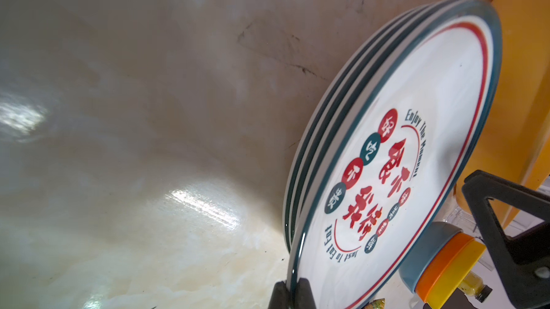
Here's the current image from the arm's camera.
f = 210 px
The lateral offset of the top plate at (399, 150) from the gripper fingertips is 78 mm right.
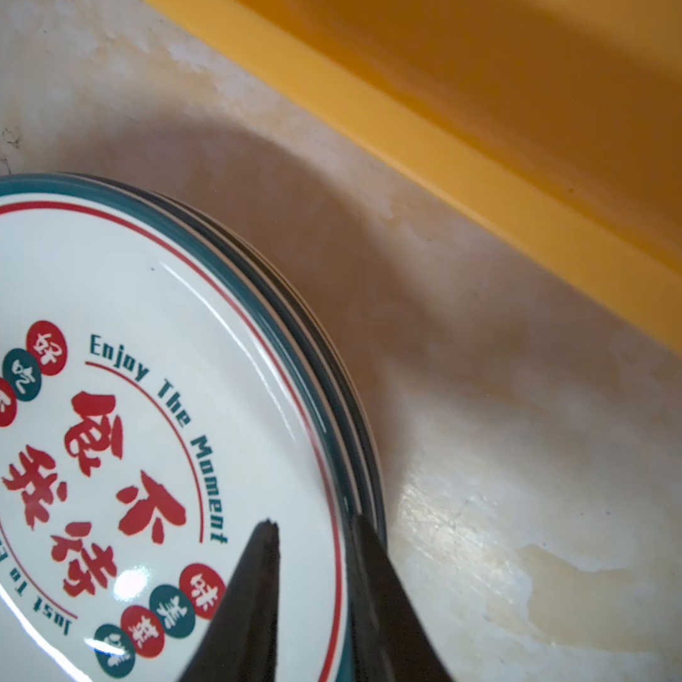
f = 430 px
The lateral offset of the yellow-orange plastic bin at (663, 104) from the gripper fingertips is 91 mm right.
